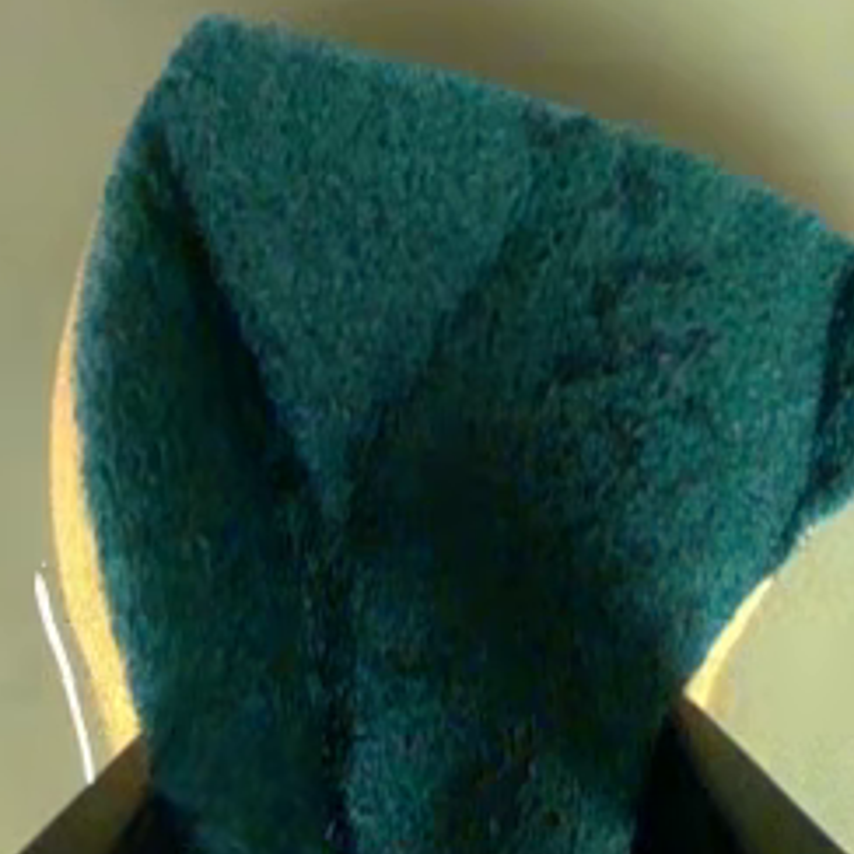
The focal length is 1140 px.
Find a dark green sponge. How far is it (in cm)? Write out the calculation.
Position in the image: (435, 533)
Edges: (186, 834), (643, 137)
Apparent size = sqrt((643 - 186)**2 + (834 - 137)**2) = 833 px
Real size ~ 6.4 cm
Distance from the camera = focal length * real size / apparent size = 1140 * 6.4 / 833 = 8.8 cm
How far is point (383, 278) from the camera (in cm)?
9.2
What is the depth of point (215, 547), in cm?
8.7
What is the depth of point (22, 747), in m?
0.109
